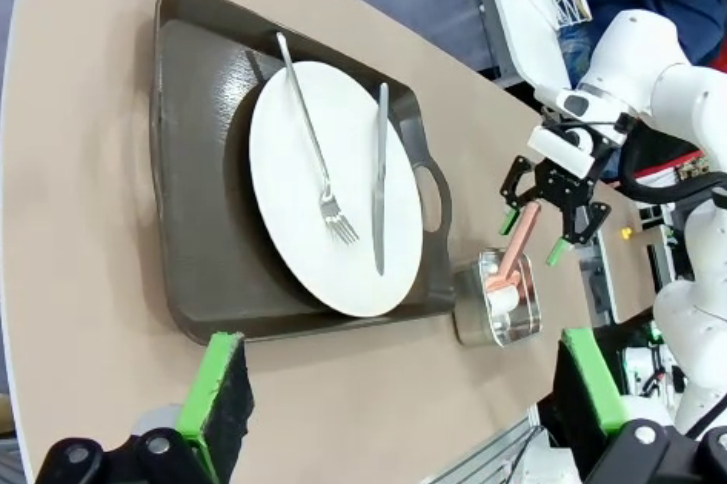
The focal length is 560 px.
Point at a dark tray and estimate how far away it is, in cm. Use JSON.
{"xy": [228, 277], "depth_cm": 41.1}
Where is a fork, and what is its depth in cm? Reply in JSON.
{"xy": [340, 226], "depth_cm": 52.3}
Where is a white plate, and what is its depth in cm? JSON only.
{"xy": [332, 269], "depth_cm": 50.1}
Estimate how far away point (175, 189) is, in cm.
39.2
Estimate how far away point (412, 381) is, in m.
0.578
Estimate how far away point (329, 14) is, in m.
0.639
